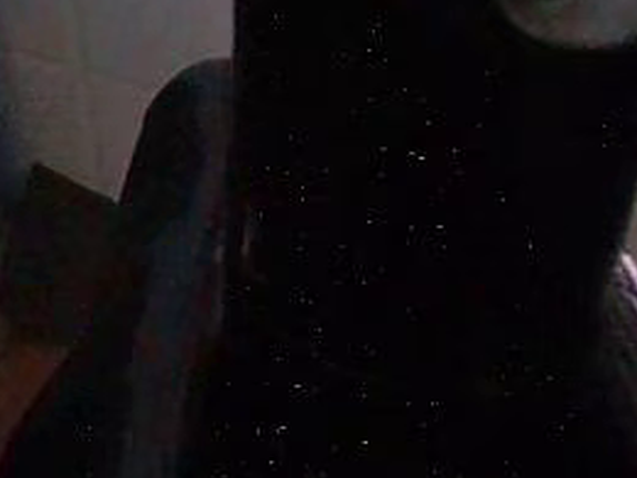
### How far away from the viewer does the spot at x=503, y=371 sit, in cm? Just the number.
6.4

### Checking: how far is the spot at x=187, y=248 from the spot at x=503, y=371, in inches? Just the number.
0.9

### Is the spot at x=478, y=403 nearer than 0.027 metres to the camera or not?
no

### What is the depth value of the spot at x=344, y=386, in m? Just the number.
0.065

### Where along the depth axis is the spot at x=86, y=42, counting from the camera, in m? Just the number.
0.830

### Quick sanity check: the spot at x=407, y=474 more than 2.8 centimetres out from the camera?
yes

